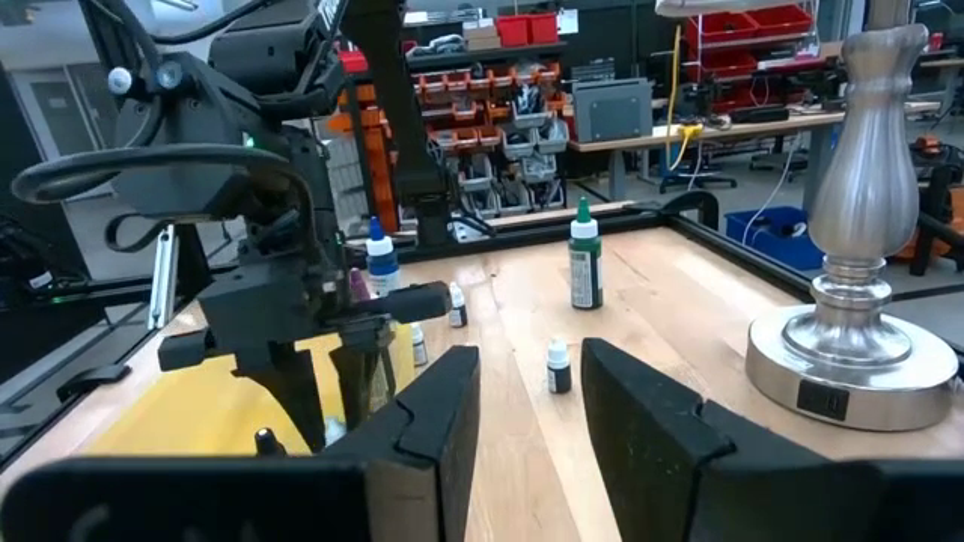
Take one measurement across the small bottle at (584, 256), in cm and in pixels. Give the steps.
Physical size ≈ 12.5 cm
Opposite edges: (582, 197), (587, 309)
Apparent size = √((587 - 582)² + (309 - 197)²) = 112 px
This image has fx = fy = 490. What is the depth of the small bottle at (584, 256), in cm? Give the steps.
Depth = focal length · physical size / apparent size = 490 · 12.5 / 112 = 54.7 cm
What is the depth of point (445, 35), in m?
2.368
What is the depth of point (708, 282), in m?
0.561
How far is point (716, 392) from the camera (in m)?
0.372
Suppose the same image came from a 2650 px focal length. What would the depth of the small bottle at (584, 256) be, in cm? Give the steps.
Depth = focal length · physical size / apparent size = 2650 · 12.5 / 112 = 295.8 cm
